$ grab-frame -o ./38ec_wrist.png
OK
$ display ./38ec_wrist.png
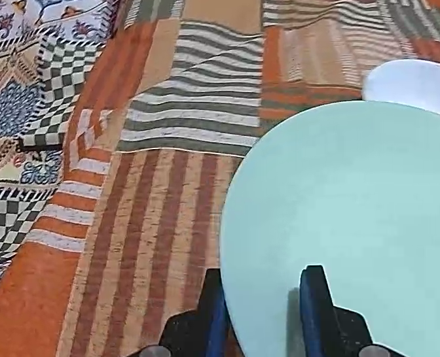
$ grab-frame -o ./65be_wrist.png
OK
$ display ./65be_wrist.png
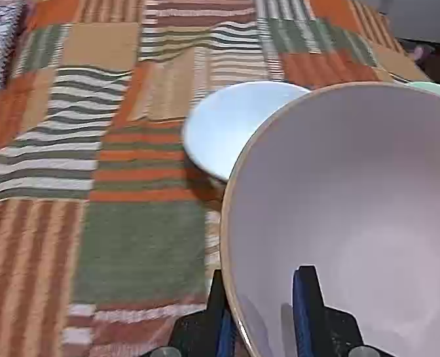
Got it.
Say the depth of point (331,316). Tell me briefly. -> The range from the camera to point (331,316) is 9.0 centimeters.
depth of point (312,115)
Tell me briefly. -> The depth of point (312,115) is 14.4 centimeters.
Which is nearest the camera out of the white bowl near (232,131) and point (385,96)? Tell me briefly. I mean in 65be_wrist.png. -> Of the white bowl near (232,131) and point (385,96), the shallower in depth is point (385,96).
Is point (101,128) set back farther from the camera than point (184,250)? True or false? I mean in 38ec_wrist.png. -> true
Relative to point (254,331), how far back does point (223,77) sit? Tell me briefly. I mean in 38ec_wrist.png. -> Depth-wise, point (223,77) exceeds point (254,331) by 32.3 centimeters.
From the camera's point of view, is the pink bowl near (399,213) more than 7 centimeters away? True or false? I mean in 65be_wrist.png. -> true
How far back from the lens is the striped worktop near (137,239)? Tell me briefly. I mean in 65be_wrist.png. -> Seen from the camera, the striped worktop near (137,239) lies at a depth of 32.9 centimeters.
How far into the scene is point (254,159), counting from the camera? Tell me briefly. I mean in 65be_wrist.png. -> Looking through the camera, point (254,159) is about 12.7 centimeters away.
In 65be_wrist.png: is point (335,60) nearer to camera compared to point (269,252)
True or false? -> false
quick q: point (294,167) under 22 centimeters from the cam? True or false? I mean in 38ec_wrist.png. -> true
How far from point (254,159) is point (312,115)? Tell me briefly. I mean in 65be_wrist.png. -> A string stretched from point (312,115) to point (254,159) would measure 3.4 centimeters.
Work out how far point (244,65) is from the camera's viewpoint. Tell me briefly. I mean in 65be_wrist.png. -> Relative to the camera, point (244,65) sits at a depth of 54.0 centimeters.
